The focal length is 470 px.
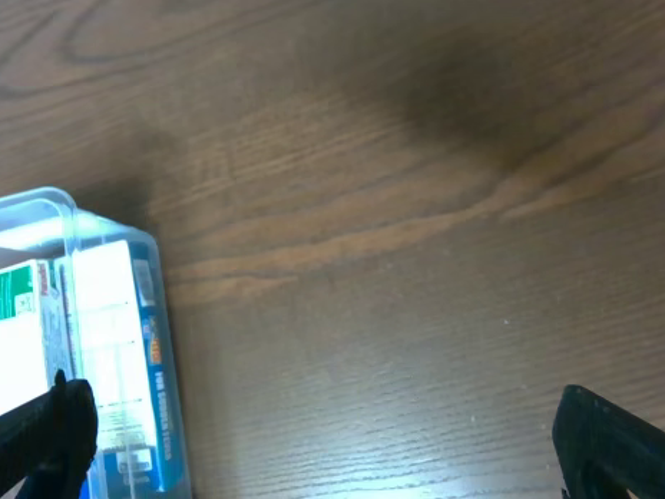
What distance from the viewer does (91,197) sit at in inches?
14.46

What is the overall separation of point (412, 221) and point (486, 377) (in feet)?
0.35

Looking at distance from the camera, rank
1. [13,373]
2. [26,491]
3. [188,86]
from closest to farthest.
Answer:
[26,491]
[13,373]
[188,86]

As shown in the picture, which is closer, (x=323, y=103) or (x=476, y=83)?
(x=476, y=83)

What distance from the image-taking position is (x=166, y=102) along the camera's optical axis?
360 millimetres

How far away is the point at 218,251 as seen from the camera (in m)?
0.34

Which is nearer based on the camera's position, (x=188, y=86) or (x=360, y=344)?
(x=360, y=344)

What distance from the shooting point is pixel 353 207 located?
12.47 inches

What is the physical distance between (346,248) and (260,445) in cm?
14.6

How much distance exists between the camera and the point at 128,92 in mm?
369

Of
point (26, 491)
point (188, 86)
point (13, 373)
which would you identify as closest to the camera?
point (26, 491)

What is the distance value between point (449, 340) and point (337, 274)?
8.4 cm

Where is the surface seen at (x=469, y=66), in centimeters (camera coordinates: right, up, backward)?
(9.0, 12.1, -30.8)

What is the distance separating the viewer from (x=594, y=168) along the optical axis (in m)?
0.28

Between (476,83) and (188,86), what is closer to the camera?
(476,83)

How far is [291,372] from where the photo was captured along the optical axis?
0.32 m

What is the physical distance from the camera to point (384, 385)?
0.30m

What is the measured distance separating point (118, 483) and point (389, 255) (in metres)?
0.23

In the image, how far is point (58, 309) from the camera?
313 mm

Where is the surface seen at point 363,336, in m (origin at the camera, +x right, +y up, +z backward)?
(0.020, -0.057, -0.306)

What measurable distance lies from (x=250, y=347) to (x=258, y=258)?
0.205 feet

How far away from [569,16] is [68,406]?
0.34m

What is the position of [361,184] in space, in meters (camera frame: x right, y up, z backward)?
(0.020, 0.044, -0.317)
